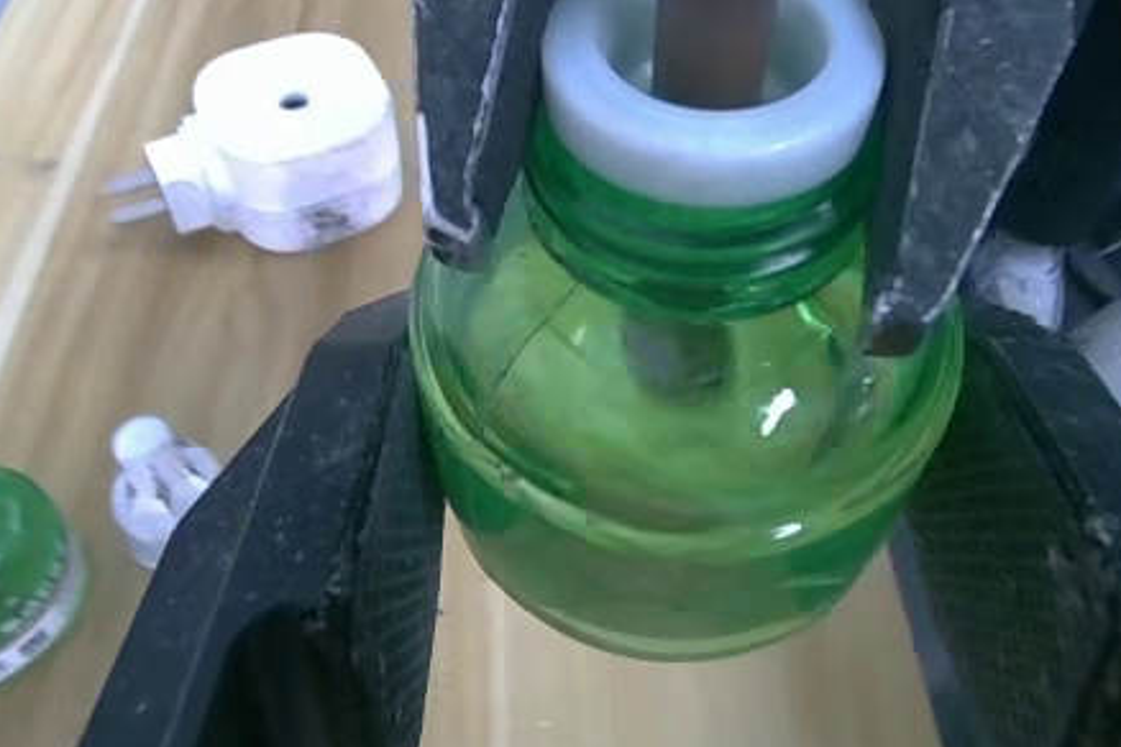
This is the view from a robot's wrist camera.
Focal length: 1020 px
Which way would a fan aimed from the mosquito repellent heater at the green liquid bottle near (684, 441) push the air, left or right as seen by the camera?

right

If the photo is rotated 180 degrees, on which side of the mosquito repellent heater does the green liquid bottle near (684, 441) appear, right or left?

left

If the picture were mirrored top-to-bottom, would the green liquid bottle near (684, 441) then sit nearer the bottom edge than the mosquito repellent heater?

no

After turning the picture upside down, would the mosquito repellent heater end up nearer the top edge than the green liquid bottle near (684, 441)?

no

